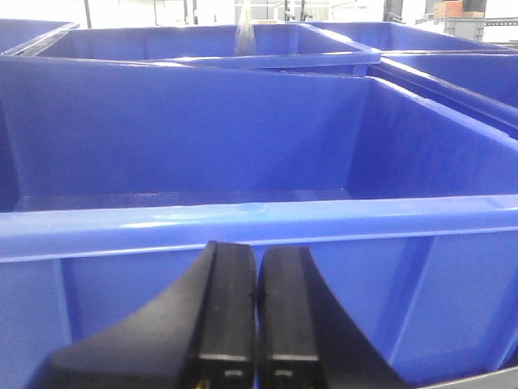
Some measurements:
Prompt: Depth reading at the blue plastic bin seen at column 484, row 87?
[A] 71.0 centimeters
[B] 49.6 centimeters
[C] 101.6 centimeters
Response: A

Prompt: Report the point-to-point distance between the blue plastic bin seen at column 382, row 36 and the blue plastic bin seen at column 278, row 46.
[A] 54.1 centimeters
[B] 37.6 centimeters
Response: B

